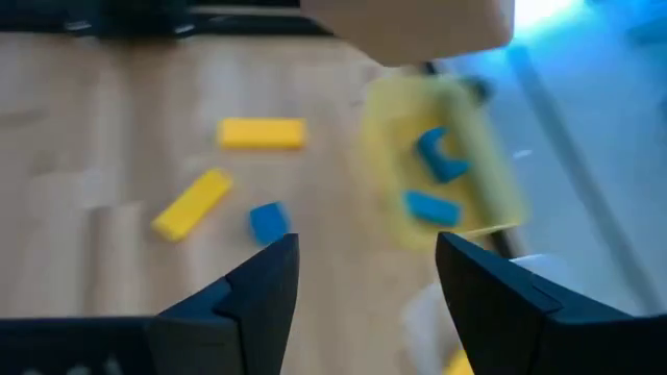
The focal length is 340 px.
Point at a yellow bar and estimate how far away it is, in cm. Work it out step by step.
Pixel: (177, 220)
Edge pixels: (163, 234), (226, 175)
Span in pixels = sqrt((226 - 163)^2 + (234 - 175)^2) = 86 px
Actual span: about 8.0 cm
Depth = focal length * actual span / span in pixels = 340 * 8.0 / 86 = 31.6 cm
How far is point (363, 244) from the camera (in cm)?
36.0
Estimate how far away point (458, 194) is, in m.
0.413
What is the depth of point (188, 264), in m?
0.313
